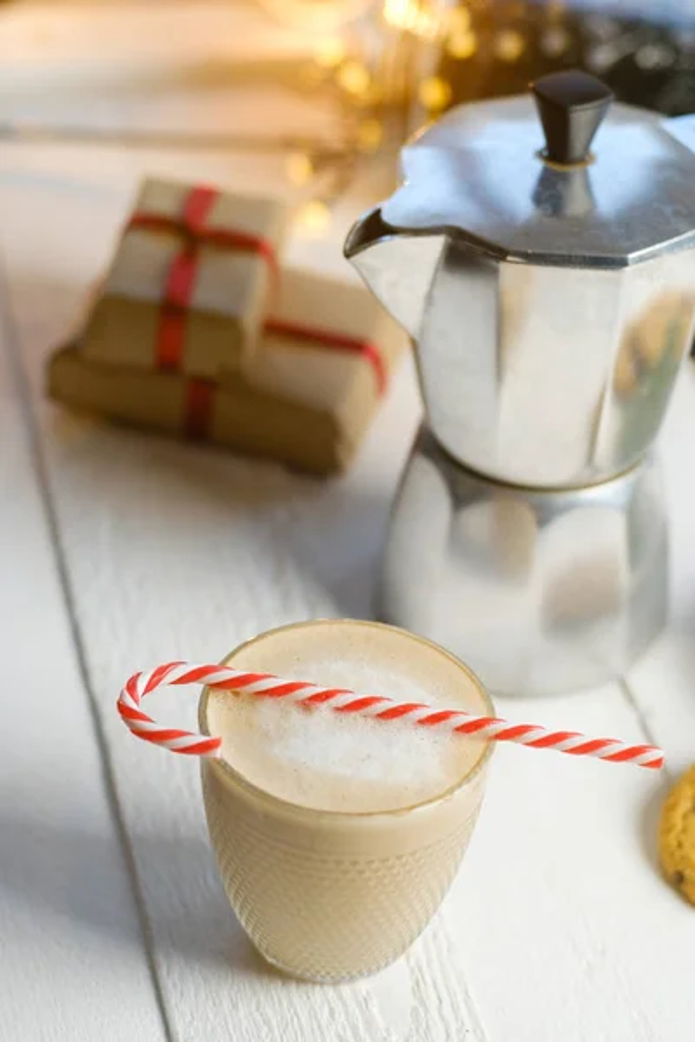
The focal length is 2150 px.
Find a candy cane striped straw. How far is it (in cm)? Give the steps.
Location: (358, 709)
Edge pixels: (124, 688), (661, 751)
Apparent span = √((661 - 124)² + (751 - 688)²) = 541 px
Physical span ≈ 14.0 cm
Depth = focal length × physical span / apparent span = 2150 × 14.0 / 541 = 55.6 cm
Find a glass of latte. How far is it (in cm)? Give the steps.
Location: (341, 797)
Edge pixels: (320, 978), (362, 624)
Apparent span = √((362 - 320)² + (978 - 624)²) = 356 px
Physical span ≈ 9.3 cm
Depth = focal length × physical span / apparent span = 2150 × 9.3 / 356 = 56.2 cm
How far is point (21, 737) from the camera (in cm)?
65.2
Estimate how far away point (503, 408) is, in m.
0.624
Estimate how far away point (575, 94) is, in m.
0.612
